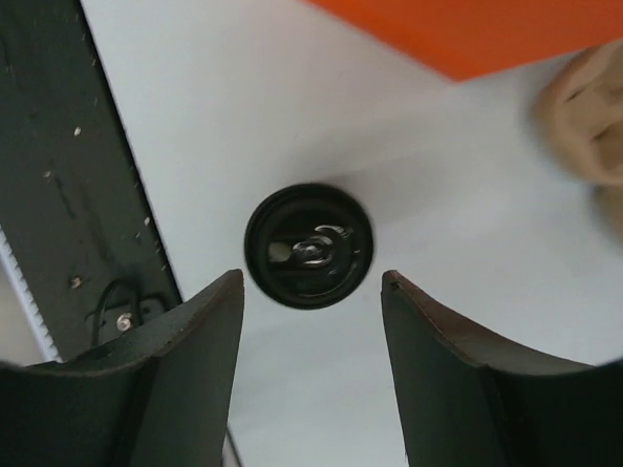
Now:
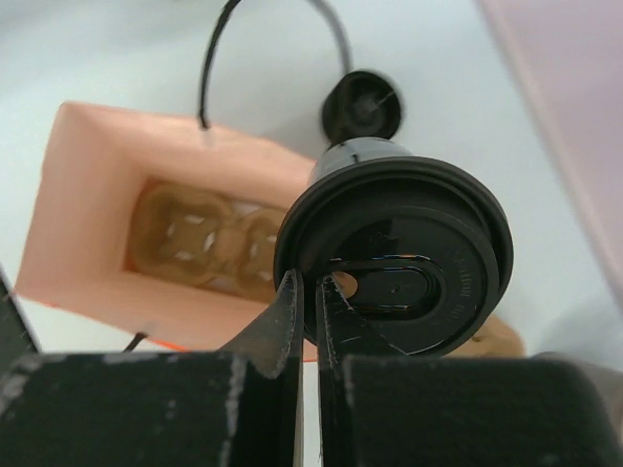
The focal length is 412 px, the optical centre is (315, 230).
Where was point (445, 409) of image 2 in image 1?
on the gripper
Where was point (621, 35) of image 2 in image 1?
out of view
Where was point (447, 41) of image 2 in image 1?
out of view
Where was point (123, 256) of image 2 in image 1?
out of view
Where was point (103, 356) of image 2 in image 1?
on the gripper
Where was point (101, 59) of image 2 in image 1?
out of view
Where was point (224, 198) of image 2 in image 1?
out of view
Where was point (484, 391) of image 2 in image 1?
on the gripper
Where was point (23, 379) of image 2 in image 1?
on the gripper
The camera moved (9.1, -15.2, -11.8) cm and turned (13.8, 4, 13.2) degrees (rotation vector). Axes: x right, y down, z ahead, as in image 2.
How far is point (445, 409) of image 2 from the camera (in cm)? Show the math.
Match in image 1: it moves with the camera, so can't triangulate
Estimated depth ~ 3.1 cm
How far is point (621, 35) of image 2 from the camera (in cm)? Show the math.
Match in image 1: out of view, so can't triangulate
Estimated depth ~ 46.0 cm
